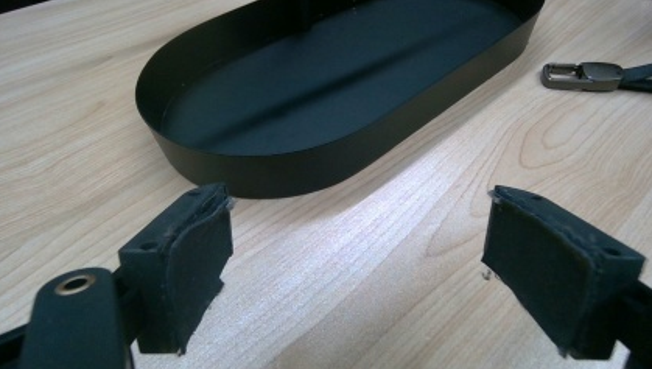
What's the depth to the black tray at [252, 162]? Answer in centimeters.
14.8
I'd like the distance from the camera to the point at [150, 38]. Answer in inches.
11.3
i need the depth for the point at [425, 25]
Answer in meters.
0.271
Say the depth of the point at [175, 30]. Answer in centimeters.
29.4
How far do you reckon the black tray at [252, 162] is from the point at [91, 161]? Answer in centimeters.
11.3
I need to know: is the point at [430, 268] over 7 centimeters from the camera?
Yes
